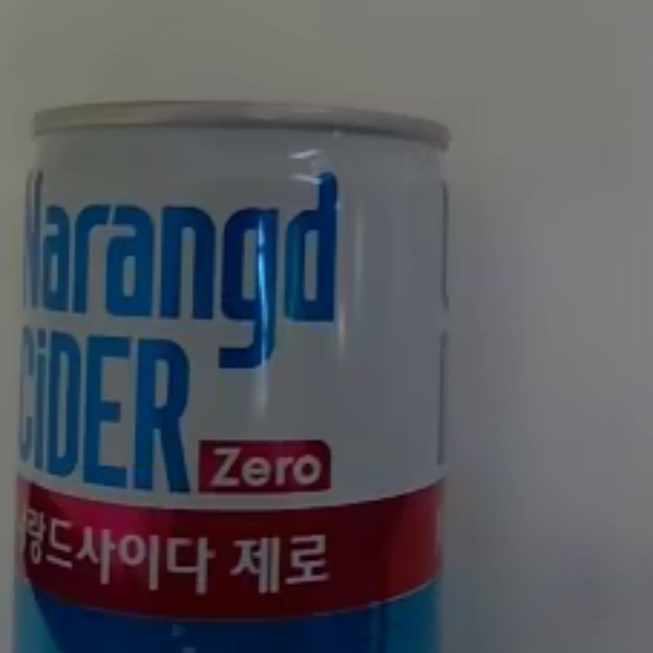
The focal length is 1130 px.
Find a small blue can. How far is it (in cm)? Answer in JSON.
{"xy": [214, 645], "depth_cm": 11.7}
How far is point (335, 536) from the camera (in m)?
0.121
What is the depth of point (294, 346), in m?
0.119
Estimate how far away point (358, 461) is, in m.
0.122
